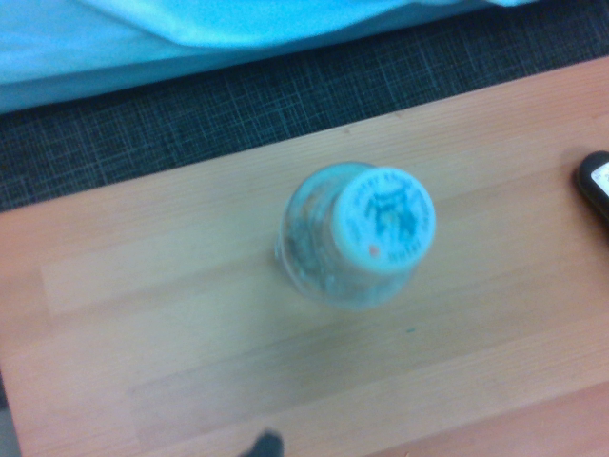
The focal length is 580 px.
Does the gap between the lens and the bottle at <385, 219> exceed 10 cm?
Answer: Yes.
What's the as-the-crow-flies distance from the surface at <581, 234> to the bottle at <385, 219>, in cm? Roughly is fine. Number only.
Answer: 29
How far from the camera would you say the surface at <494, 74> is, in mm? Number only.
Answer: 1036
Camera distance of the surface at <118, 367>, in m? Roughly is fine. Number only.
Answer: 0.40
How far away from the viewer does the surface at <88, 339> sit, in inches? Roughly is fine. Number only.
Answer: 16
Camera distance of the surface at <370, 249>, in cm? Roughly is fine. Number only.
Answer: 22
